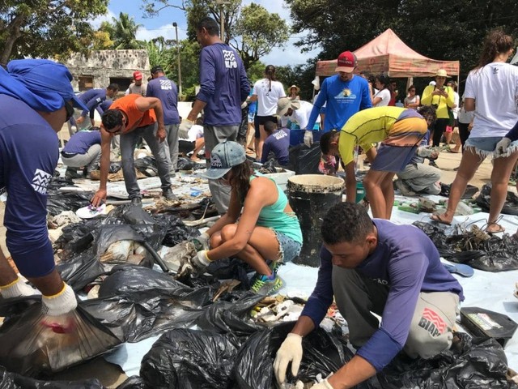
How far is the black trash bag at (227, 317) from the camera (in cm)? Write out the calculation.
Edge pixels: (197, 319), (263, 299)
Physical size ~ 38.5 cm
Apparent size = sqrt((263 - 197)**2 + (319 - 299)**2) = 69 px
Focal length ~ 430 px
Depth = focal length * physical size / apparent size = 430 * 38.5 / 69 = 239.9 cm
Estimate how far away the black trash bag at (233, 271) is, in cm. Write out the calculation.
Edge pixels: (209, 265), (251, 283)
Physical size ~ 32.4 cm
Apparent size = sqrt((251 - 209)**2 + (283 - 265)**2) = 46 px
Depth = focal length * physical size / apparent size = 430 * 32.4 / 46 = 302.9 cm
